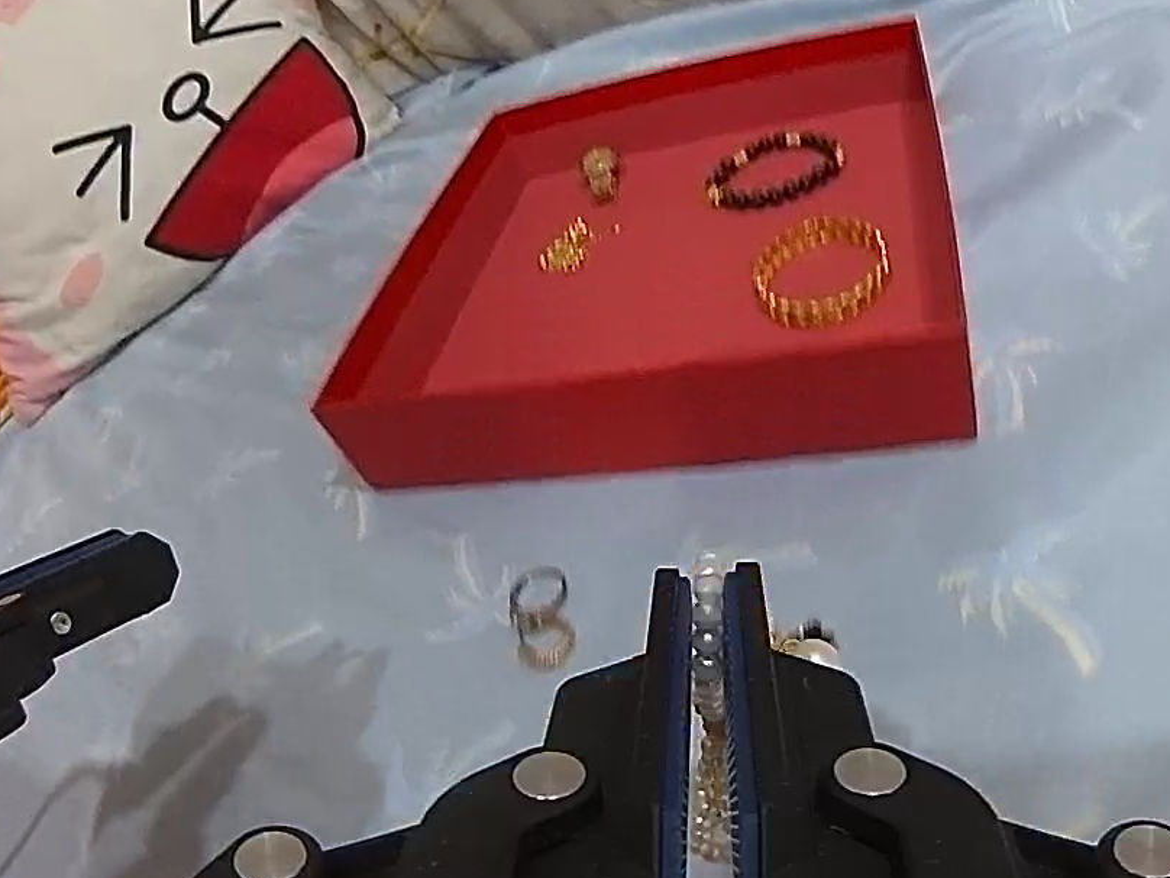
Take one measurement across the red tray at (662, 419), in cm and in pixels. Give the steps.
Physical size ≈ 25.3 cm
Edge pixels: (375, 298), (954, 226)
Size in pixels = √((954 − 375)² + (298 − 226)²) = 583 px
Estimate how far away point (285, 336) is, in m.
0.473
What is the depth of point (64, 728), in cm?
28.9
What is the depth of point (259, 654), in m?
0.297
